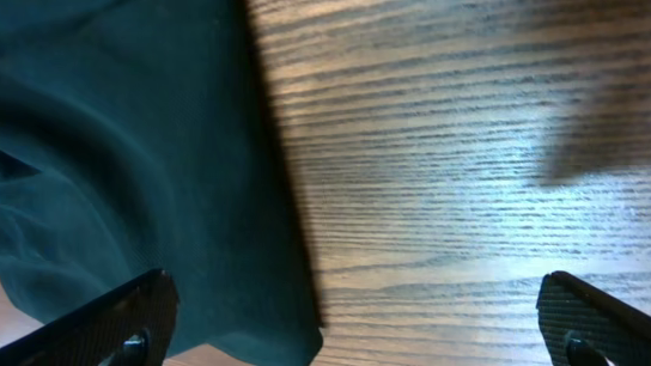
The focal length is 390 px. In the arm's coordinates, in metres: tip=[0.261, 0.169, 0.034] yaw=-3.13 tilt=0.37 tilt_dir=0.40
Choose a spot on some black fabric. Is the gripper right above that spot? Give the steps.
Black fabric: pixel (133, 184)
Spot straight below the gripper: (402, 185)
Offset right in the picture: about -0.109 m
Offset up in the picture: about -0.018 m
Picture right, in the arm's axes = (cos(yaw), sin(yaw)) = (cos(-3.13), sin(-3.13)) = (-1.000, -0.012)
Picture up, in the arm's axes = (-sin(yaw), cos(yaw)) = (0.012, -1.000)
Move = offset right * picture right + offset up * picture up = -0.109 * (-1.000, -0.012) + (-0.018) * (0.012, -1.000) = (0.109, 0.019) m
New position = tip + move = (0.261, 0.169) + (0.109, 0.019) = (0.370, 0.188) m
Length of the move = sqrt(0.109^2 + 0.019^2) = 0.111 m
Lined up (within 0.02 m)? 0.111 >= 0.02, so no
